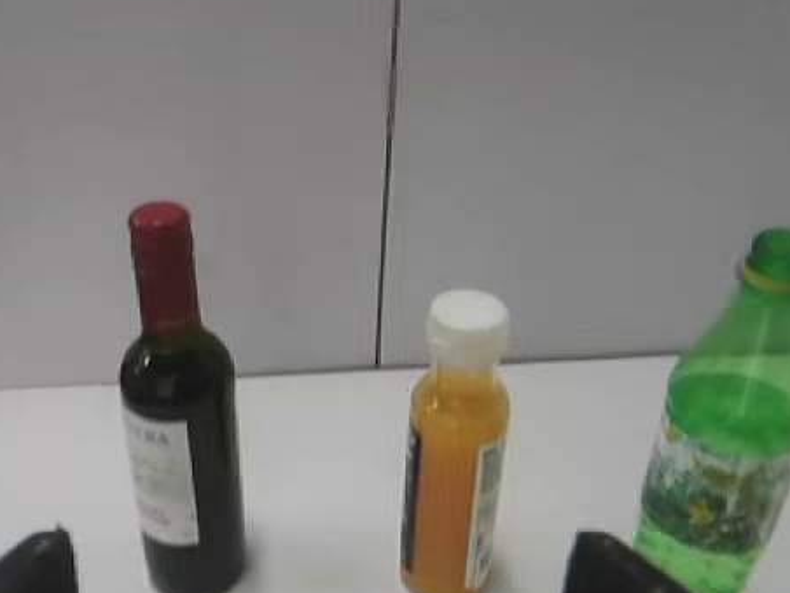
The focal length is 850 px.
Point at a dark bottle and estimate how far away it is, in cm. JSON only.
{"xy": [179, 369], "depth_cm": 42.8}
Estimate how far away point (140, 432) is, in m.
0.436
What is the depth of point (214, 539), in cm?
47.4
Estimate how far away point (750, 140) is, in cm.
60.5
